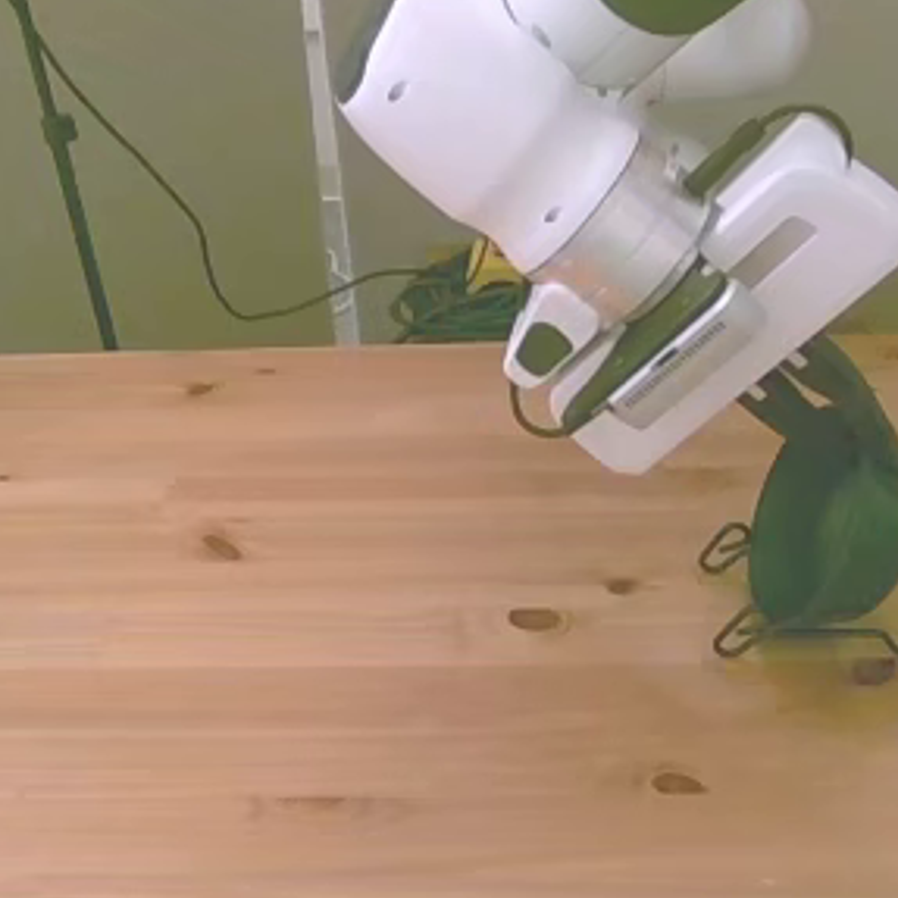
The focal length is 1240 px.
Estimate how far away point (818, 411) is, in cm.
62.5
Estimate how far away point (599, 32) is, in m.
0.552
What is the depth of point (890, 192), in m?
0.553
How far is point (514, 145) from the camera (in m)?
0.535
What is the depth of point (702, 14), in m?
0.532
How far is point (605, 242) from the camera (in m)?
0.551
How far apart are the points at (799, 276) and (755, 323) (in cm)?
3.2
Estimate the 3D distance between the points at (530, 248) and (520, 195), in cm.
2.7
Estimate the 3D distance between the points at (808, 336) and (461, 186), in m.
0.184
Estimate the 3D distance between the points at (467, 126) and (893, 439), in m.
0.269
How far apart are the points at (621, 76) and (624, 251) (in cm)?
9.2
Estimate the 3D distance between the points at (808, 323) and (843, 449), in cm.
8.0
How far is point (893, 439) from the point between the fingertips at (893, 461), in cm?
2.0
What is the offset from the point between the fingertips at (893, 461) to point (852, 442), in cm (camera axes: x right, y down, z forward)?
-2.5, -1.0, -1.2
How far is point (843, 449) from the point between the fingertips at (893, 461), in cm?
3.3
